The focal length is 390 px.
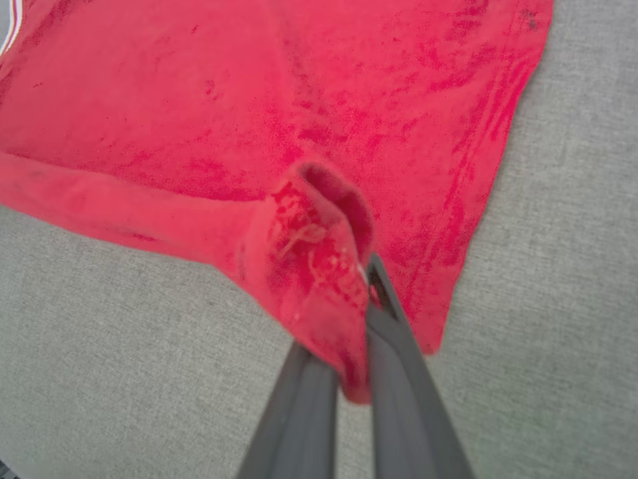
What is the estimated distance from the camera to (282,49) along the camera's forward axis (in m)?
0.227

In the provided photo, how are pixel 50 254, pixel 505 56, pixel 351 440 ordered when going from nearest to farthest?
pixel 351 440 → pixel 505 56 → pixel 50 254

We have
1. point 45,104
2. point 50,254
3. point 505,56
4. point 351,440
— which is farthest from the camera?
point 45,104

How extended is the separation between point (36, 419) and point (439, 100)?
28.5cm

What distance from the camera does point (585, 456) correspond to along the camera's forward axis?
129 millimetres

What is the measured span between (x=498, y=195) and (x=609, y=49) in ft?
0.305

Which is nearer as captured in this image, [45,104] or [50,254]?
[50,254]

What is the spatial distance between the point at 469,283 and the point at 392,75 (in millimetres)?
114

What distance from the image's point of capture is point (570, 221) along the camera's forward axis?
0.151 metres

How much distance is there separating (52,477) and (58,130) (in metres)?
0.221

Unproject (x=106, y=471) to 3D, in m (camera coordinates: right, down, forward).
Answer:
(-0.111, 0.121, 0.205)

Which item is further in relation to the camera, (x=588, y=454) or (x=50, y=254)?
(x=50, y=254)

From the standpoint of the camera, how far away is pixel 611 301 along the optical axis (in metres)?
0.138

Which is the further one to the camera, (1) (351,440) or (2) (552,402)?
(1) (351,440)

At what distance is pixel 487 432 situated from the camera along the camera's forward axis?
0.142 m

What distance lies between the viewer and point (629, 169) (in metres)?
0.149

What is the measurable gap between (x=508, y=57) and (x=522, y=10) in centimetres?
3.1

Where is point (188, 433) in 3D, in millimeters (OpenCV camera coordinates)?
(-62, 93, 189)

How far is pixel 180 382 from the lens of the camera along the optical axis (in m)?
0.195

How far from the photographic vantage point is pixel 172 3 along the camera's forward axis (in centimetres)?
28.6

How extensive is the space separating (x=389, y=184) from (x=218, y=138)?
10.6cm

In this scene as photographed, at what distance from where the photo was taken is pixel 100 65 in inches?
11.43

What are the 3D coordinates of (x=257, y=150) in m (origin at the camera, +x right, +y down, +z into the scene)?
(-0.033, -0.048, 0.211)
